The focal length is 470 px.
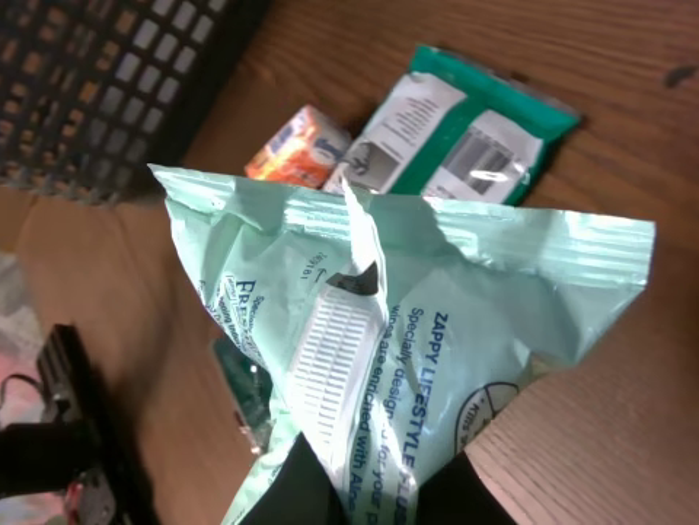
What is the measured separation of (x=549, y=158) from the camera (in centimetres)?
27.1

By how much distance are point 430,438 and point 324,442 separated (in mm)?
16

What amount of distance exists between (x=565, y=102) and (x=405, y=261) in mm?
240

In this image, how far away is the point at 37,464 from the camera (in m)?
0.424

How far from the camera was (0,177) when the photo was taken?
46.6 centimetres

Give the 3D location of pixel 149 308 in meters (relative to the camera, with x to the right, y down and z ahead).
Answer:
(-0.214, 0.049, 0.516)

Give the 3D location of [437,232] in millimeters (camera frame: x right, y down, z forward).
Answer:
(18, -6, 95)

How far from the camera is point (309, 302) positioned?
89 mm

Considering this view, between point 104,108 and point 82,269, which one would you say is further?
point 82,269

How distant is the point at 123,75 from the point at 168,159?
0.104 meters

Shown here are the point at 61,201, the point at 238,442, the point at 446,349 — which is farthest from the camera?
the point at 61,201

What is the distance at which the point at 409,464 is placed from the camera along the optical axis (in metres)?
0.067

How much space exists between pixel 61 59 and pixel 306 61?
21.8 cm

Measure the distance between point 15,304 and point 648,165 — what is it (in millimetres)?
1076

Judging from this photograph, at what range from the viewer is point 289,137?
1.140 ft

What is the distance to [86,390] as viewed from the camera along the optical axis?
0.529 meters

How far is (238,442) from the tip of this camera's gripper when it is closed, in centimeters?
31.4

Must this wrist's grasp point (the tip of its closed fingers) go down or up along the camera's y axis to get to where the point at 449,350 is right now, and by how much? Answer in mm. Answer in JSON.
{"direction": "up", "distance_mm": 20}

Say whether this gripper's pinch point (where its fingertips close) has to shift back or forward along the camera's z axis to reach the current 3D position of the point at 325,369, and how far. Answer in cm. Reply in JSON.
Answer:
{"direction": "back", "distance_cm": 1.8}

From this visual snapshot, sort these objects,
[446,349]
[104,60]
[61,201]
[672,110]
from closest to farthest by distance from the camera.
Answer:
[446,349] → [672,110] → [104,60] → [61,201]

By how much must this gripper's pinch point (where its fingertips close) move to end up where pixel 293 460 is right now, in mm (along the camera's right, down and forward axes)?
(-12, -6, -28)

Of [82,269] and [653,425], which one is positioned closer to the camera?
[653,425]

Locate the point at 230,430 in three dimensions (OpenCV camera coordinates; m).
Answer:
(-0.095, 0.135, 0.384)

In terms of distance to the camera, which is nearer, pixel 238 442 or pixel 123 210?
pixel 238 442

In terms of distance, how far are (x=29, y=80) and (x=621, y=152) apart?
1.560 feet

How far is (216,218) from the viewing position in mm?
114

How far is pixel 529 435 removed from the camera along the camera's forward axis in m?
0.240
